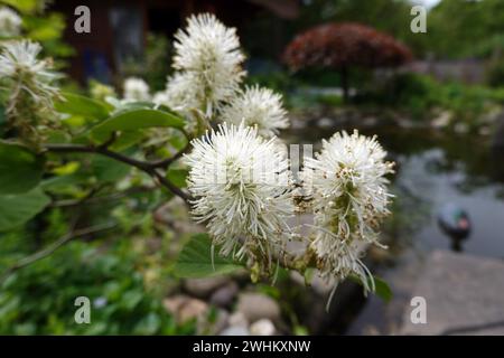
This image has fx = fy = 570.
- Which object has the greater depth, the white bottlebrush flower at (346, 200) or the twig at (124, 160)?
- the twig
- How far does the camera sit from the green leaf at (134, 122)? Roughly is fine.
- ~8in
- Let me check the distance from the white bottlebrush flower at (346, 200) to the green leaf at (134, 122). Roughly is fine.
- ~3in
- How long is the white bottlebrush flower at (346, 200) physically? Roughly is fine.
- ~2in
